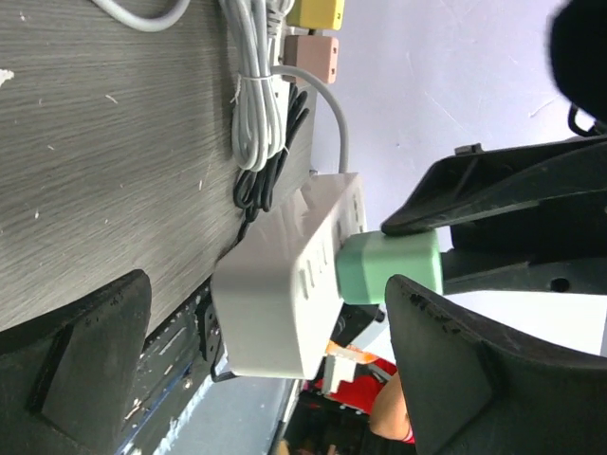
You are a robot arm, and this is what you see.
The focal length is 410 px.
Align with the green plug at (377, 256): left or right?
[1] left [2] right
[2]
hmm, the yellow plug at (324, 18)... left of my hand or right?
[1] right [2] left
[1]
How far the fingers are from the white power strip at (277, 299)?
0.5 in
